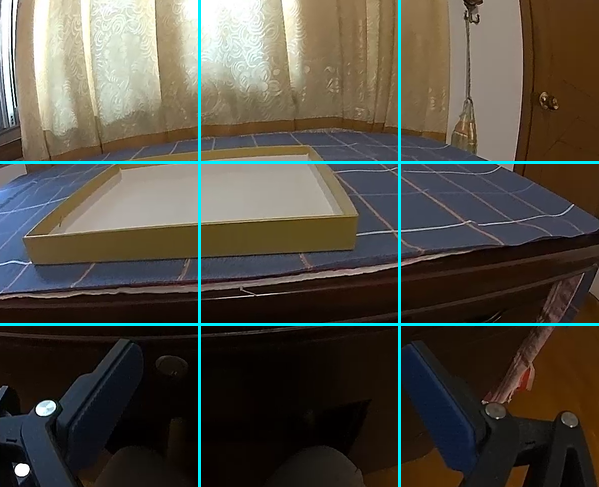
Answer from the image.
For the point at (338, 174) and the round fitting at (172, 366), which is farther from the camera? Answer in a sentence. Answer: The point at (338, 174) is further away.
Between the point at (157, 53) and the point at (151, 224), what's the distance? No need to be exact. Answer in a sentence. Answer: The distance is about 51 centimeters.
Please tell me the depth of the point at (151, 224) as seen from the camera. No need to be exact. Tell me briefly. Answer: Around 29 centimeters.
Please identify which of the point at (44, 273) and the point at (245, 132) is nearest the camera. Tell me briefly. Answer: Closer: the point at (44, 273)
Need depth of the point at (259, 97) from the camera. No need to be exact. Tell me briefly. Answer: Roughly 65 centimeters from the viewpoint.
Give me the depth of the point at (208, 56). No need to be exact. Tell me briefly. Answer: Looks like 58 centimeters.
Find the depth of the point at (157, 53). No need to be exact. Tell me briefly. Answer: Somewhere near 55 centimeters.
